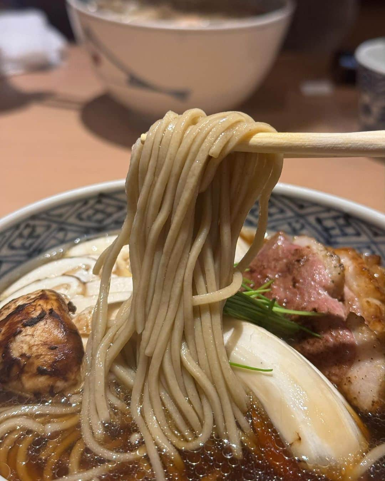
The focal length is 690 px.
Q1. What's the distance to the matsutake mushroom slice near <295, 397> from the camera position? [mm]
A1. 232 mm.

